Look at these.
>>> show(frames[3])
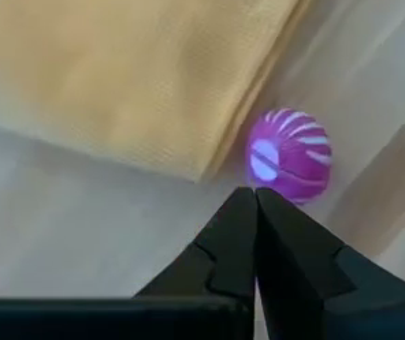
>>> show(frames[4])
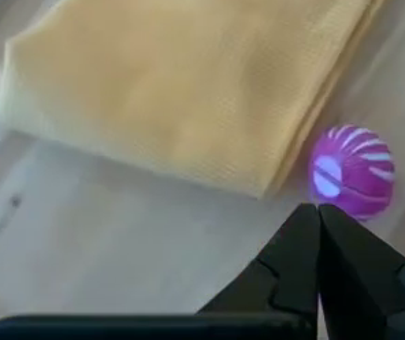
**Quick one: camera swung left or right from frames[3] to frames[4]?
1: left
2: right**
1

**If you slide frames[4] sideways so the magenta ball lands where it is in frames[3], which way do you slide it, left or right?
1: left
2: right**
1

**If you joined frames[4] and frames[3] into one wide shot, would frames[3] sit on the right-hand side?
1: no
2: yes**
2

